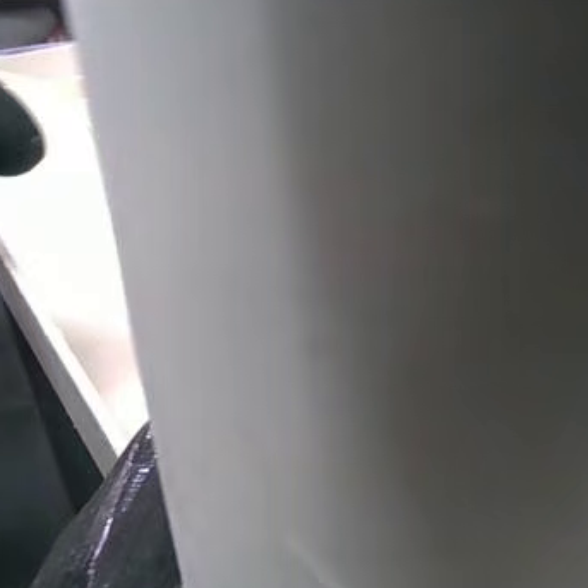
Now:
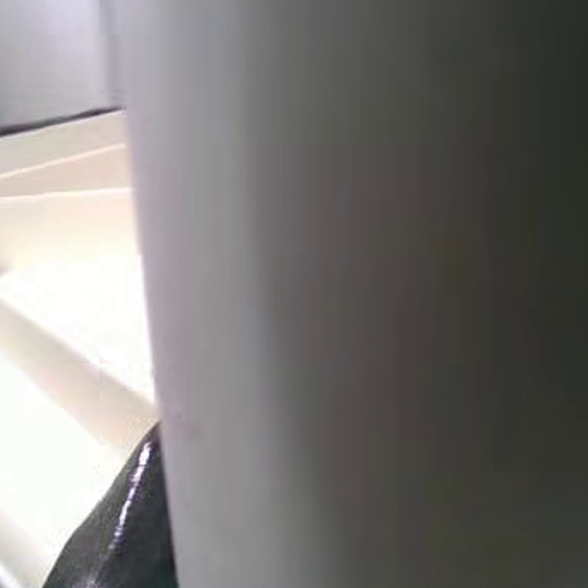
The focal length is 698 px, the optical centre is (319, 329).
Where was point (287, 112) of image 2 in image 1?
out of view
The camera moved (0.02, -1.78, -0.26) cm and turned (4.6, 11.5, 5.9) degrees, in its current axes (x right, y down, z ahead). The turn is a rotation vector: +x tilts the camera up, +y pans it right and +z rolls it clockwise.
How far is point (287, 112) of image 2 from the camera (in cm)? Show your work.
In image 1: out of view, so can't triangulate
Depth: about 4.7 cm
